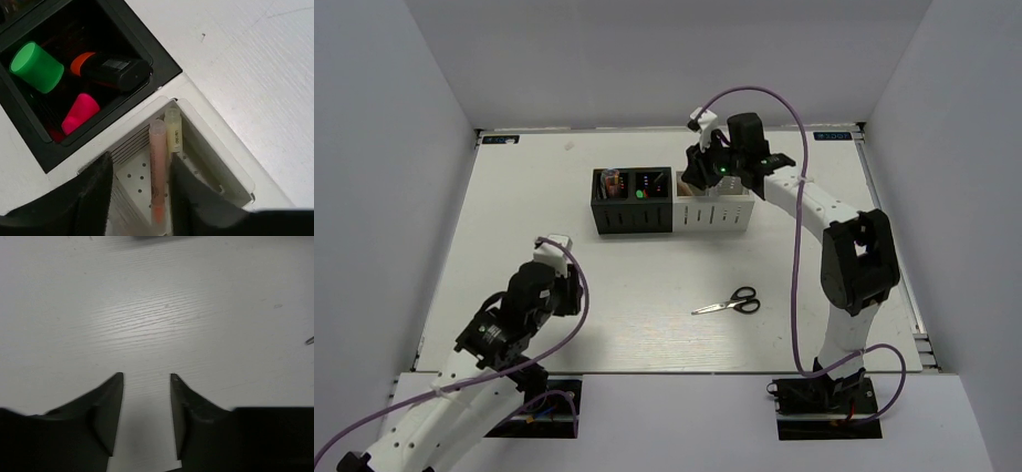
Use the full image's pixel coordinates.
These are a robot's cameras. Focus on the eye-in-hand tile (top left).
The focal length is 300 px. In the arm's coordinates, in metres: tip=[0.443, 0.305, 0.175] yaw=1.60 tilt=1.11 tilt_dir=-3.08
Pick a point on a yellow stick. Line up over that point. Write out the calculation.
Yellow stick: at (172, 130)
Going straight down, the gripper lands at: (157, 177)
Error right in the image ≈ 0.017 m
Error up in the image ≈ 0.025 m
Image right, in the arm's axes = (cos(yaw), sin(yaw)) = (cos(1.60), sin(1.60)) = (-0.029, 1.000)
Image up, in the arm's axes = (-sin(yaw), cos(yaw)) = (-1.000, -0.029)
Move = error right × image right + error up × image up = 0.017 × (-0.029, 1.000) + 0.025 × (-1.000, -0.029) = (-0.025, 0.016) m
Target = tip + move = (0.443, 0.305) + (-0.025, 0.016) = (0.418, 0.321) m
Length of the move = √((-0.025)² + 0.016²) = 0.030 m
Lined up before moving (within 0.02 m)? 0.030 ≥ 0.02, so no
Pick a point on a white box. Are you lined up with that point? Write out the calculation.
White box: at (228, 160)
Going straight down, the gripper lands at: (157, 177)
Error right in the image ≈ 0.048 m
Error up in the image ≈ 0.003 m
Image right, in the arm's axes = (cos(yaw), sin(yaw)) = (cos(1.60), sin(1.60)) = (-0.029, 1.000)
Image up, in the arm's axes = (-sin(yaw), cos(yaw)) = (-1.000, -0.029)
Move = error right × image right + error up × image up = 0.048 × (-0.029, 1.000) + 0.003 × (-1.000, -0.029) = (-0.004, 0.048) m
Target = tip + move = (0.443, 0.305) + (-0.004, 0.048) = (0.439, 0.353) m
Length of the move = √((-0.004)² + 0.048²) = 0.048 m
Lined up (within 0.02 m)? 0.048 ≥ 0.02, so no
